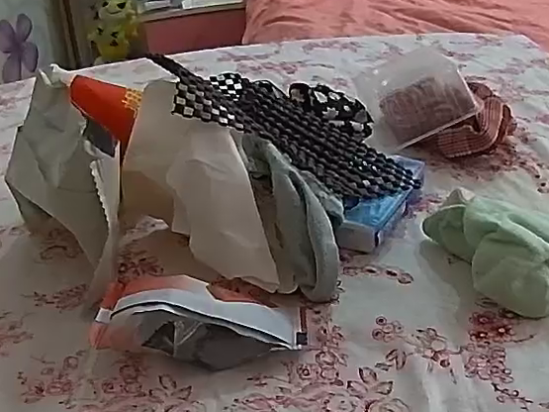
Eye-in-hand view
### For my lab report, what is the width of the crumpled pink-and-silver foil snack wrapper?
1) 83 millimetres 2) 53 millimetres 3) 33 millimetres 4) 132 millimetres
3

